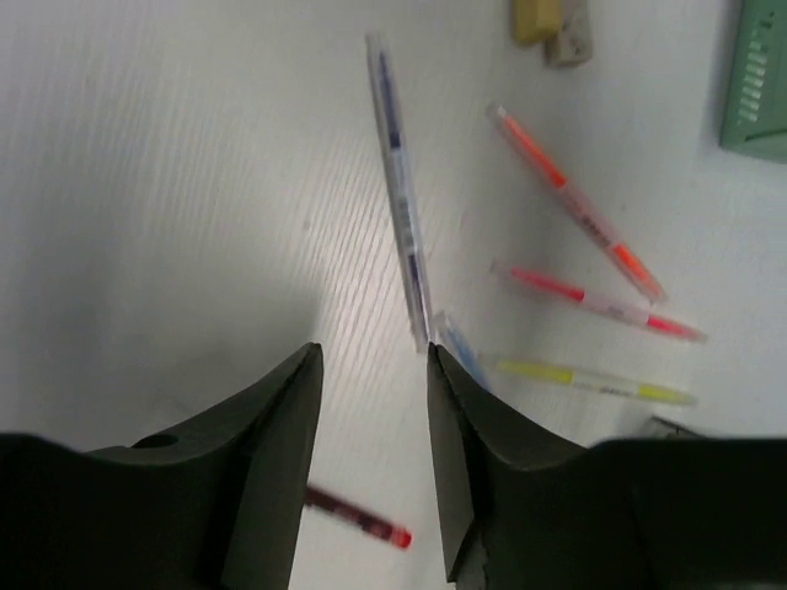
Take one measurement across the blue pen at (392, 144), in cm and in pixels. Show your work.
True size ~ 15.3 cm
Edges: (375, 33), (426, 350)
Size in pixels = sqrt((426 - 375)**2 + (350 - 33)**2) = 321 px
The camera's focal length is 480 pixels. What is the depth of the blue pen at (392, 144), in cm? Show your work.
Distance = focal length * true size / size in pixels = 480 * 15.3 / 321 = 22.9 cm
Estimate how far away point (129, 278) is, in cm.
20.3
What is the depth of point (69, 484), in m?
0.04
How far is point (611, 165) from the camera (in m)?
0.27
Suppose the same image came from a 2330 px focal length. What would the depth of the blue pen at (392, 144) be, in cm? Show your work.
Distance = focal length * true size / size in pixels = 2330 * 15.3 / 321 = 111.1 cm
